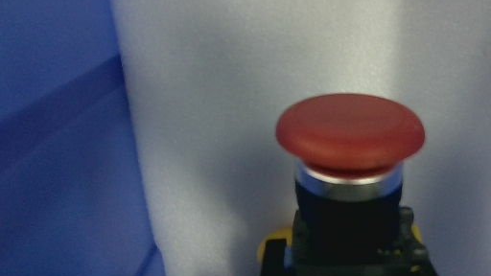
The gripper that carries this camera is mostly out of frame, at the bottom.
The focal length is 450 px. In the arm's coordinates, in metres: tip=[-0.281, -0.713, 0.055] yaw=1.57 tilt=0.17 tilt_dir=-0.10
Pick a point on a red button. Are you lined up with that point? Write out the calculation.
Red button: pixel (348, 135)
Going straight down, the gripper lands at: (338, 223)
Gap right in the image: about 0.001 m
Gap up in the image: about 0.055 m
Image right, in the arm's axes = (cos(yaw), sin(yaw)) = (cos(1.57), sin(1.57)) = (0.001, 1.000)
Image up, in the arm's axes = (-sin(yaw), cos(yaw)) = (-1.000, 0.001)
Move = gap right * image right + gap up * image up = 0.001 * (0.001, 1.000) + 0.055 * (-1.000, 0.001) = (-0.055, 0.001) m
Goal = tip + move = (-0.281, -0.713) + (-0.055, 0.001) = (-0.336, -0.712) m
Length of the move = sqrt((-0.055)^2 + 0.001^2) = 0.055 m
Lined up (within 0.02 m)? 0.055 >= 0.02, so no
